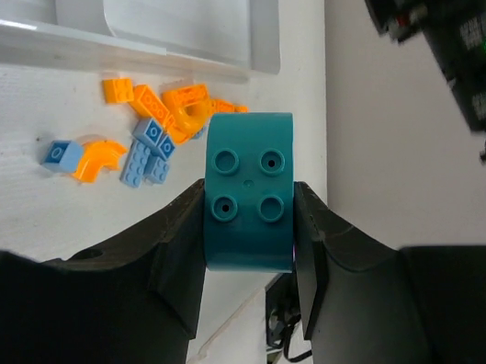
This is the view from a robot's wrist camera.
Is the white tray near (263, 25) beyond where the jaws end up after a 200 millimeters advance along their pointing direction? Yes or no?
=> yes
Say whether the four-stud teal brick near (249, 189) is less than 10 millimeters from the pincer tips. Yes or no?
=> no
